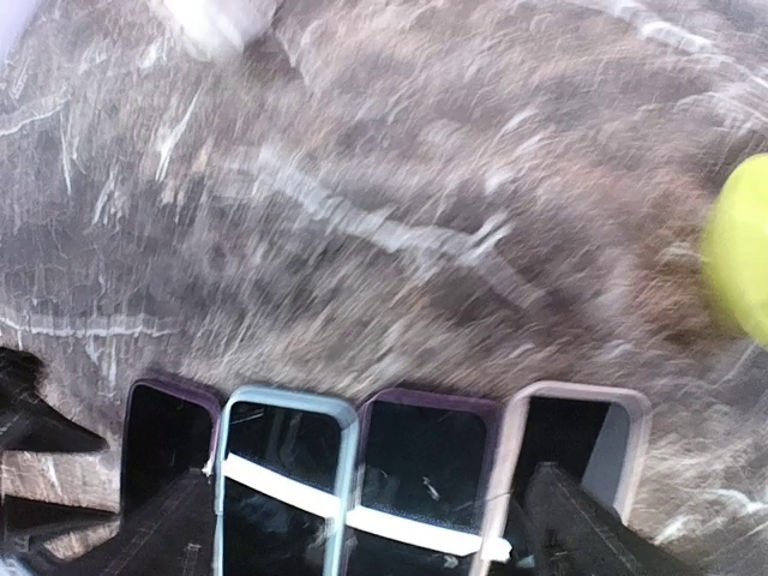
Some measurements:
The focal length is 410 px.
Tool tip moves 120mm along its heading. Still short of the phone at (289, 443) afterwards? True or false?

False.

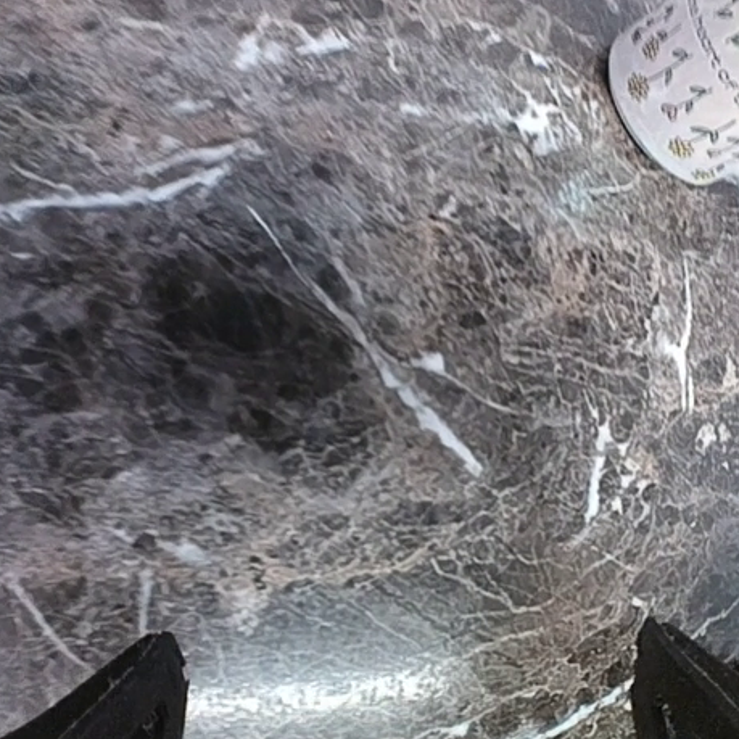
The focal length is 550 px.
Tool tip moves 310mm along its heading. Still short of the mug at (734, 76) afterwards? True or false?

False.

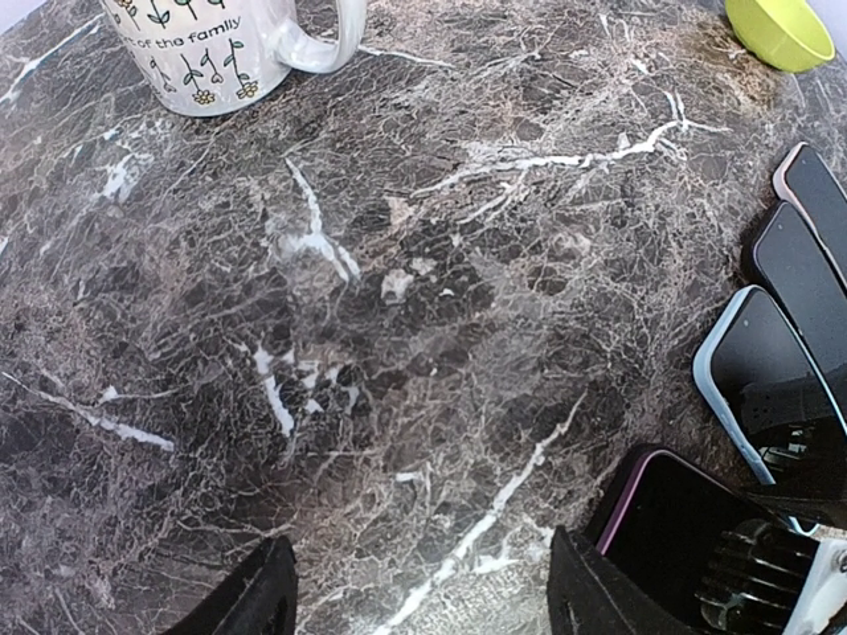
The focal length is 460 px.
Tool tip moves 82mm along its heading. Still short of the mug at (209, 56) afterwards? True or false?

True.

